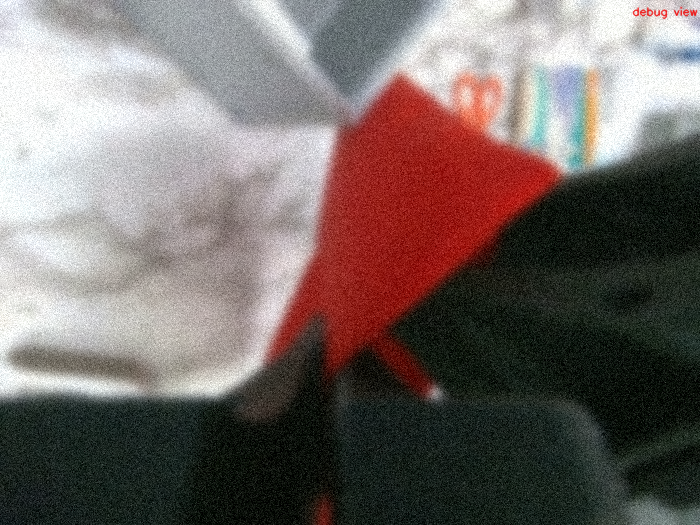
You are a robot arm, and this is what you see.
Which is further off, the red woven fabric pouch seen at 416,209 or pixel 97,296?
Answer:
pixel 97,296
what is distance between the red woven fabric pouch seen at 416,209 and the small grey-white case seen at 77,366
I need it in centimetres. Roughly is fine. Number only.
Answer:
20
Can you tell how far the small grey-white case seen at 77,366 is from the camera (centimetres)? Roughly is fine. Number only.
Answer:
21
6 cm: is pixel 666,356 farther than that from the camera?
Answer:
Yes
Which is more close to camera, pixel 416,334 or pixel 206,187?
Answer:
pixel 416,334
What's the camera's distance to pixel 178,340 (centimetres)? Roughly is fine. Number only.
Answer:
25
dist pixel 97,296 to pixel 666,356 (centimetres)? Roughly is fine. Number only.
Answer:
24
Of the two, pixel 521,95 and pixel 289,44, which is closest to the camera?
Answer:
pixel 289,44
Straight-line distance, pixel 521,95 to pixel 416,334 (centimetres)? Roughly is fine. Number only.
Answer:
28
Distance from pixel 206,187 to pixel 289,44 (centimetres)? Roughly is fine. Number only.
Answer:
13
